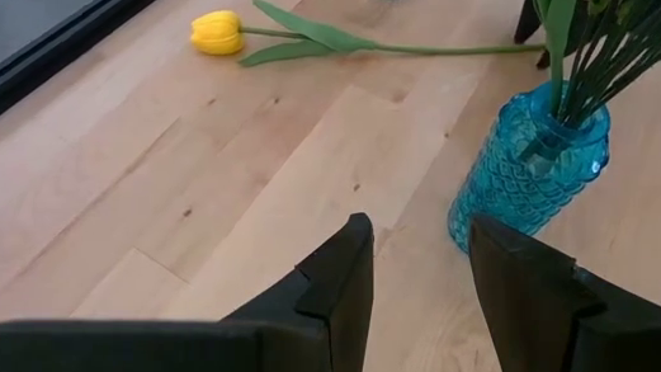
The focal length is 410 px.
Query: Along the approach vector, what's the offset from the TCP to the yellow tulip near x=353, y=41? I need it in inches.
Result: 10.9 in.
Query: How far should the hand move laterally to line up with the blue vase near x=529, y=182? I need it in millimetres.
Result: Right by 61 mm.
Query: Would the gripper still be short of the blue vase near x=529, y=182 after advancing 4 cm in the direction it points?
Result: Yes.
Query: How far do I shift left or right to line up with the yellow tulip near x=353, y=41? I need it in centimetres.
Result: Left by 3.5 cm.
